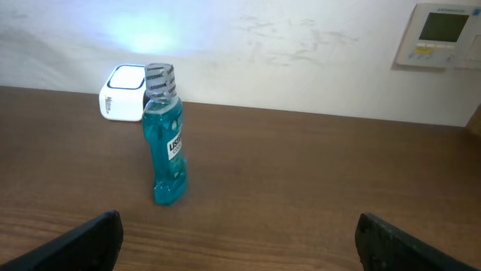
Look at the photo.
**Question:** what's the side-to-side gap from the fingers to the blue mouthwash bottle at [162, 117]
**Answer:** 3.3 inches left.

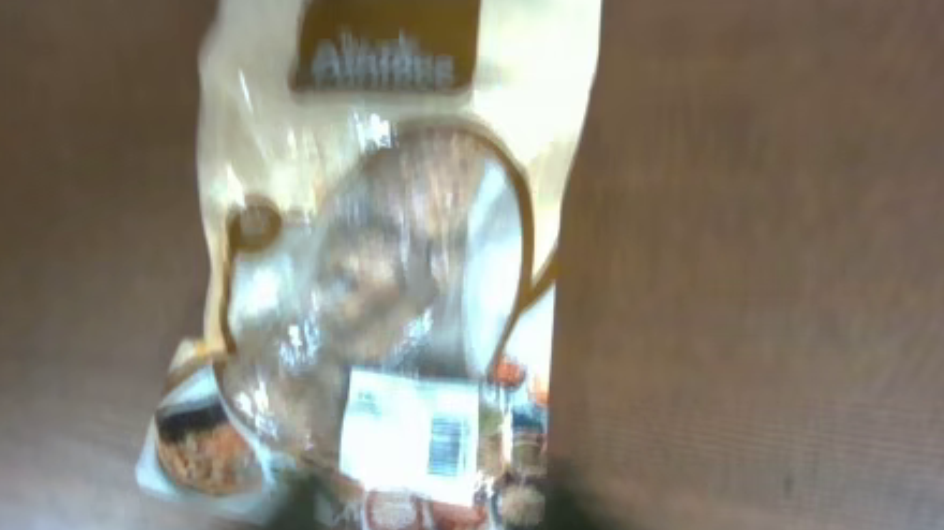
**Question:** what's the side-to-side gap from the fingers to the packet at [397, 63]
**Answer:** 0.5 inches left.

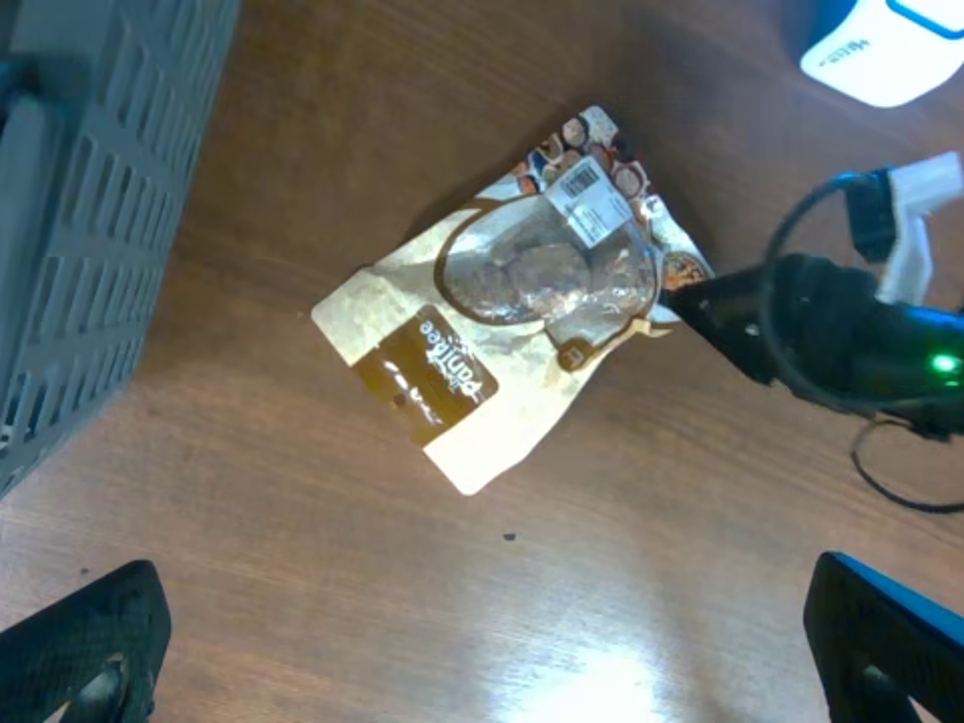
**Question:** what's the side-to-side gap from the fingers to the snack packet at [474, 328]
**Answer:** 0.5 inches left.

